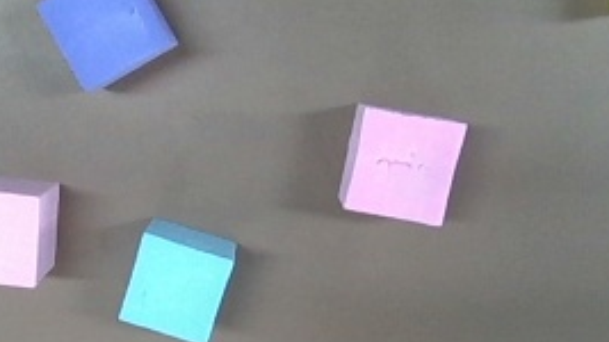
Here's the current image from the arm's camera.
I'm curious how wide the small pink matte foam cube at (x=400, y=151) is. Answer in cm. Roughly is fine.
Around 6 cm
What depth does the camera see the small pink matte foam cube at (x=400, y=151) at (cm)? Roughly is fine.
Around 53 cm
Give the depth of the purple block at (x=106, y=23) relative to the camera. Answer in cm. Roughly is fine.
Around 53 cm
